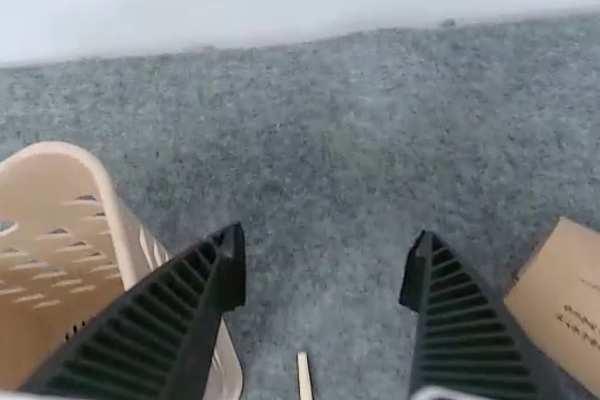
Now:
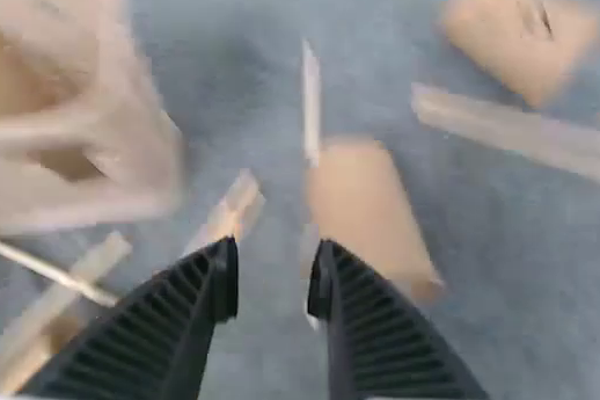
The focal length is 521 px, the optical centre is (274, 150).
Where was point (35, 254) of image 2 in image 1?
out of view
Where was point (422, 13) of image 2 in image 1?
hidden
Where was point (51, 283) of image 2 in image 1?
out of view
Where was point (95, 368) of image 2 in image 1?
on the gripper
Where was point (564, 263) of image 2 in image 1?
out of view
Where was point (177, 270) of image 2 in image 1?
on the gripper
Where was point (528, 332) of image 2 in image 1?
out of view
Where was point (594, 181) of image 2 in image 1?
out of view
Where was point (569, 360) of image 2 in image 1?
out of view
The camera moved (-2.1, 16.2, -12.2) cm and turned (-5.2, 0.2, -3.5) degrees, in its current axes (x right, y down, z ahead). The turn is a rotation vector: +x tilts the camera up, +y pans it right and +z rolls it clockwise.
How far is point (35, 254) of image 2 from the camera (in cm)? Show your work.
In image 1: out of view, so can't triangulate
Depth by eye ≈ 33.0 cm
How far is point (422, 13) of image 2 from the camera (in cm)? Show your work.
In image 1: hidden, so can't triangulate
Depth by eye ≈ 37.9 cm
